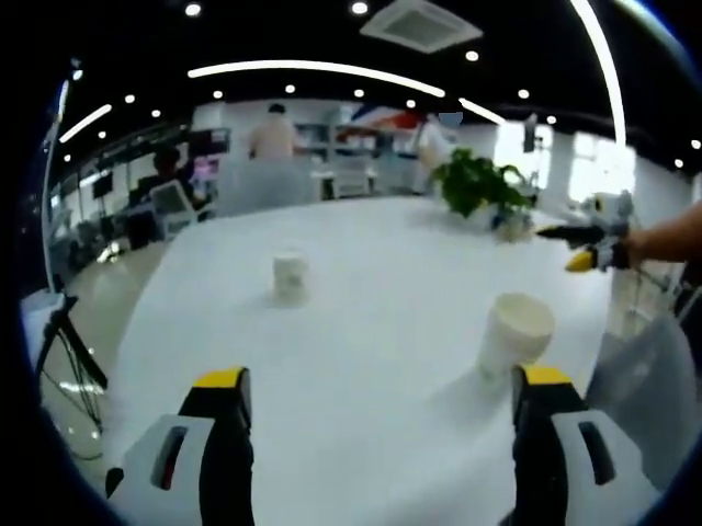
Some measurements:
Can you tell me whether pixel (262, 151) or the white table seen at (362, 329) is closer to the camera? the white table seen at (362, 329)
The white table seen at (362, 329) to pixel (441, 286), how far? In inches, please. around 7.8 in
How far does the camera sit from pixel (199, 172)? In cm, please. around 206.6 cm
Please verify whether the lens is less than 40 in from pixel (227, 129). no
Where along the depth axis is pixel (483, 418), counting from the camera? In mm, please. around 196 mm
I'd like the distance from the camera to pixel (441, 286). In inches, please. around 17.6 in
